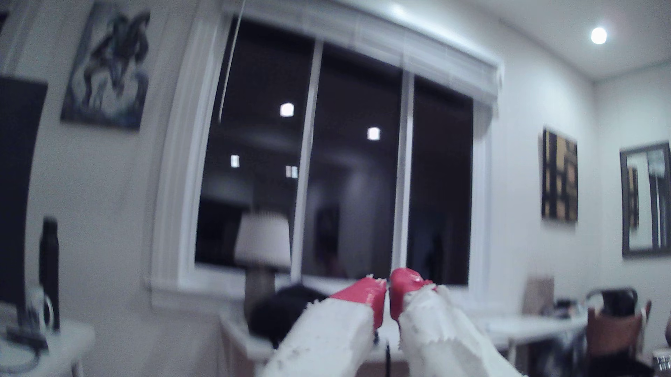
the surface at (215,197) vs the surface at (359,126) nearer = the surface at (215,197)
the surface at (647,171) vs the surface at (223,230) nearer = the surface at (223,230)
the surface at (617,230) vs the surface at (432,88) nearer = the surface at (432,88)
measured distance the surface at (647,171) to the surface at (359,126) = 240 cm
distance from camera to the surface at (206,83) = 176 cm
